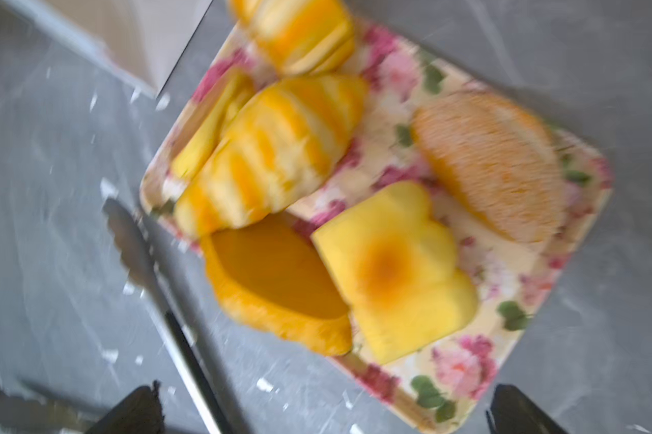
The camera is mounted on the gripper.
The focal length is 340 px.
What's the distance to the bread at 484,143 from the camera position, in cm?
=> Estimated at 20.8 cm.
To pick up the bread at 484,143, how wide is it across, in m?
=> Just about 0.068 m.
